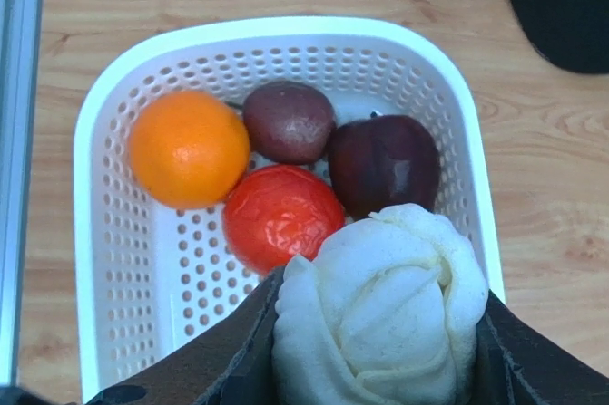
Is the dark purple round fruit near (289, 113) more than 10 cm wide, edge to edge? Nope.
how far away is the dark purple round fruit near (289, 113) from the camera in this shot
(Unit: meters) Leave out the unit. 0.383
